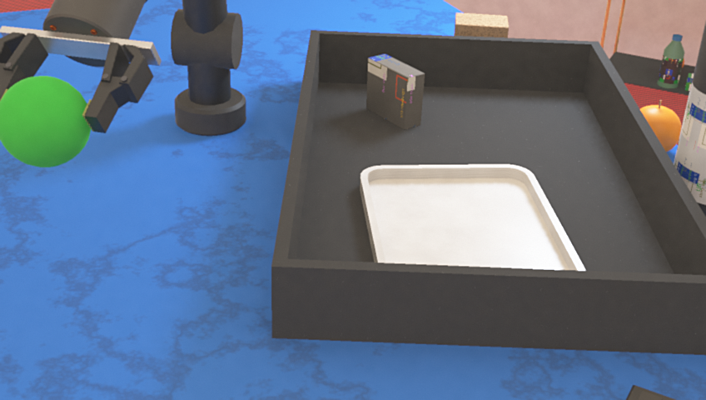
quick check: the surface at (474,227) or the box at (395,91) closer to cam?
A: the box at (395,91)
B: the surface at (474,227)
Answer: B: the surface at (474,227)
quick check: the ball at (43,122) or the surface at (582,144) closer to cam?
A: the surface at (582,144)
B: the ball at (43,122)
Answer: B: the ball at (43,122)
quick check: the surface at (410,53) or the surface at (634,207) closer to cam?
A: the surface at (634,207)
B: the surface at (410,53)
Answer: A: the surface at (634,207)
